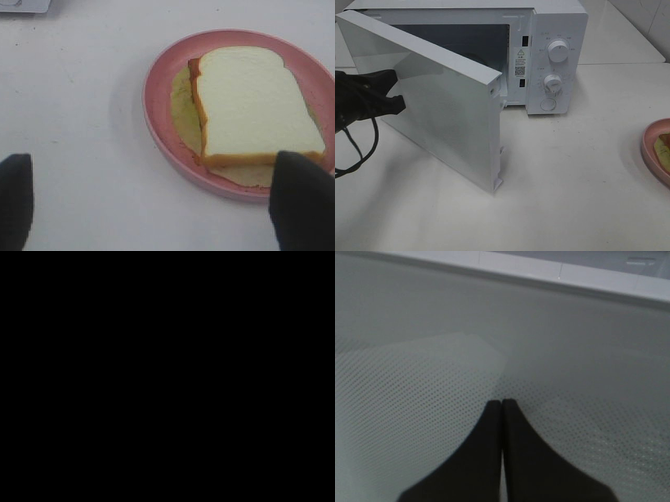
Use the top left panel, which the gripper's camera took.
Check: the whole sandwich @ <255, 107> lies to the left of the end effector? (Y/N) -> N
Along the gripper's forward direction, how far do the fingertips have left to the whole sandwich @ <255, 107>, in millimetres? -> 248 mm
